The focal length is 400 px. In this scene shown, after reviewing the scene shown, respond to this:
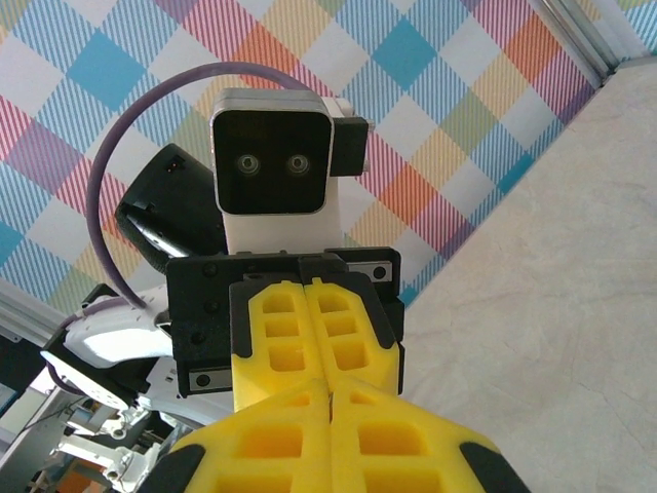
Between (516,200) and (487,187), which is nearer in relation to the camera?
(516,200)

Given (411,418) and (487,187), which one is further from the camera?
(487,187)

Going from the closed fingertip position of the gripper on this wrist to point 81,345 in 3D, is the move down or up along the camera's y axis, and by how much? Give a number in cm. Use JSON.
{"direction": "down", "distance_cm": 6.2}

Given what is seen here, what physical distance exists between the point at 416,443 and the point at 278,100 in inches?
4.55

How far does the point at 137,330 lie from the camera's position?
1.101ft

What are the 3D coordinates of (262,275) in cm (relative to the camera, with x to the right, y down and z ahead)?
(-2.3, 1.1, 15.3)

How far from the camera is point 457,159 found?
30.16 inches

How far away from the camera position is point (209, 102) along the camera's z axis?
66.7 centimetres

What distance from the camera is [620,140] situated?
584 millimetres

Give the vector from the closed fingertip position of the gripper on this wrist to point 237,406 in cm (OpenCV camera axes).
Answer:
(-2.5, 0.9, 1.8)

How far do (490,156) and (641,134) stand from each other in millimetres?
249

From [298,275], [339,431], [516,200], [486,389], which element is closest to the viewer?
[339,431]

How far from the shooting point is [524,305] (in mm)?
537

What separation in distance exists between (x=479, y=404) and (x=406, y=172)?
1.395 ft

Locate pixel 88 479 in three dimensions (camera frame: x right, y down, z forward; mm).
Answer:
(-1776, 1748, 3020)

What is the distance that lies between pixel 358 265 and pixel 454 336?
1.572 feet

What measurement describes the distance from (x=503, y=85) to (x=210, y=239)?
2.353ft

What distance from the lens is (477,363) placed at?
0.538 m

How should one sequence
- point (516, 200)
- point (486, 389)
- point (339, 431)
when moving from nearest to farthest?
1. point (339, 431)
2. point (486, 389)
3. point (516, 200)

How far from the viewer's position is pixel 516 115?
0.764 metres

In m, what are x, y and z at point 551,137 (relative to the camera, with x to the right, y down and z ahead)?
(0.450, -0.218, 0.789)

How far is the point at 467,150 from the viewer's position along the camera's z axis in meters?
0.765

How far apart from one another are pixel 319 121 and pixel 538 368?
448mm

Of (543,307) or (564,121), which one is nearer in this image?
(543,307)

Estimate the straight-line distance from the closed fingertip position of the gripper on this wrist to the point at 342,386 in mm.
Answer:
10

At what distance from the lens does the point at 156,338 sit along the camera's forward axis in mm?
327

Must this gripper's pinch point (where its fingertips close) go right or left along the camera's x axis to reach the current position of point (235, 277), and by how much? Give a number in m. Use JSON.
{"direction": "left", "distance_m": 0.036}
